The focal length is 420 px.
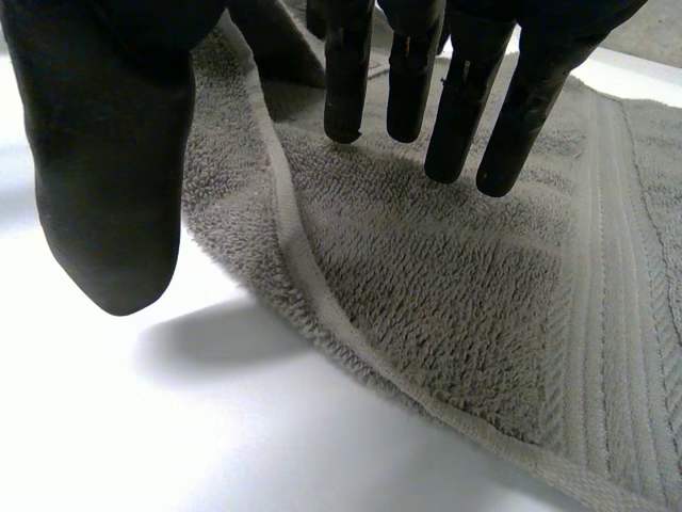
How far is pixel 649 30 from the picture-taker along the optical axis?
62.0cm

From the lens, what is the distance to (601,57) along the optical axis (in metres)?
0.63

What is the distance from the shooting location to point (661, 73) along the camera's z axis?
58.4cm

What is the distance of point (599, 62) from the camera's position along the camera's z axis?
615 mm
